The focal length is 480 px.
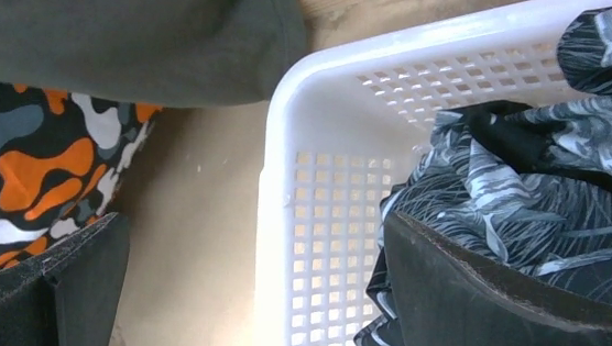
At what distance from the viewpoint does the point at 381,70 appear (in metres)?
0.24

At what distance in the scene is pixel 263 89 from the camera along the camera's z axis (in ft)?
1.22

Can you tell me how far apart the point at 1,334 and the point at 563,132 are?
22.5 cm

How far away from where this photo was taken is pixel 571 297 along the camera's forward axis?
87mm

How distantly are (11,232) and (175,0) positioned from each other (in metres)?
0.19

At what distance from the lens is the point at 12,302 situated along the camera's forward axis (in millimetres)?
75

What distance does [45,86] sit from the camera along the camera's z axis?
0.909 feet

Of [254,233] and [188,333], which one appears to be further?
[188,333]

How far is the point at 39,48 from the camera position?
0.870 ft

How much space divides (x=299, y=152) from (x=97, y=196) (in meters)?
0.18

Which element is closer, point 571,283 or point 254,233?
point 571,283

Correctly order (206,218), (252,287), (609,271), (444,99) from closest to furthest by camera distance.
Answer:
(609,271) < (444,99) < (252,287) < (206,218)

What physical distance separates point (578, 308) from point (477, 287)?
0.02 meters

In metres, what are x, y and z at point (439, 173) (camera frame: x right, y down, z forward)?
(0.065, 0.000, 0.244)

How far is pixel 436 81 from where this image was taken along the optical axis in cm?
24.4

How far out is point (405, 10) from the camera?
1.123 ft

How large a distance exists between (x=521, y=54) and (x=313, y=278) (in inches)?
6.35

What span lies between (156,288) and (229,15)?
1.004 ft

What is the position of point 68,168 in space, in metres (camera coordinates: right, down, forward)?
(-0.162, -0.003, 0.312)

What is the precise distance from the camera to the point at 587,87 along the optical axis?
7.55 inches

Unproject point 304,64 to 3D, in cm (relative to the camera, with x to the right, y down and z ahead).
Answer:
(-0.1, -5.8, 25.8)

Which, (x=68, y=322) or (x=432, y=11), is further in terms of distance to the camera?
(x=432, y=11)

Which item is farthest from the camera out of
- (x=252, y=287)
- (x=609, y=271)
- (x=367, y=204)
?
(x=252, y=287)
